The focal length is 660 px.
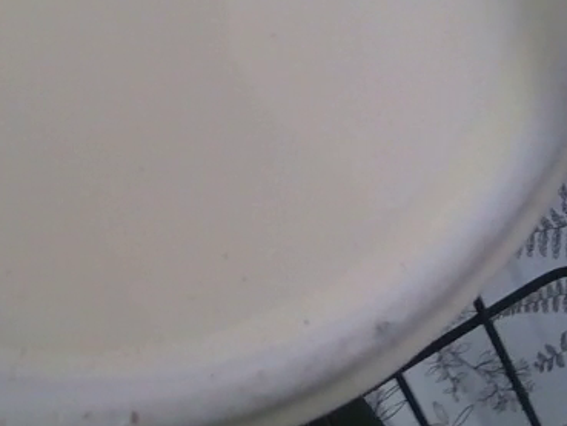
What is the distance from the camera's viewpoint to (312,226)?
6.7cm

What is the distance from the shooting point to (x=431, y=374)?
0.665 ft

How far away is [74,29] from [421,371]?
0.167 meters

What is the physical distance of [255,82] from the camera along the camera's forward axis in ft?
0.207

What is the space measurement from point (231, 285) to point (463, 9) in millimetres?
35

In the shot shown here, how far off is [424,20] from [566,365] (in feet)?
0.590

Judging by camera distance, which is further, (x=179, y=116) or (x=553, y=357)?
(x=553, y=357)

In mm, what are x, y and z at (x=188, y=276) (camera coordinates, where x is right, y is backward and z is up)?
(-10, -65, -6)

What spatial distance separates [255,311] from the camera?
6.7 centimetres

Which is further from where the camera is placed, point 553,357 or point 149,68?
point 553,357

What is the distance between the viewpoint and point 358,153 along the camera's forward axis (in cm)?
6.6

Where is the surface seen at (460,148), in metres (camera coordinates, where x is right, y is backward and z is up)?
(0.017, -0.068, 0.007)

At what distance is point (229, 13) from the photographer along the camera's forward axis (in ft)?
0.199

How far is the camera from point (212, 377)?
64 mm

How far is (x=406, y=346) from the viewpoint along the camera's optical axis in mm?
71

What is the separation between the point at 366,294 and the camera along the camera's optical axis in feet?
0.223

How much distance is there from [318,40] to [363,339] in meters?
0.030

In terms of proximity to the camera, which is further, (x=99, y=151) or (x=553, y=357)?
(x=553, y=357)

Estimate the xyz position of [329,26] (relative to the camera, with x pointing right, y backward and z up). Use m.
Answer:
(0.004, -0.063, 0.018)

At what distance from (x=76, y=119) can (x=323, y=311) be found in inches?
1.21

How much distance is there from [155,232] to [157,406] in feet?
0.053
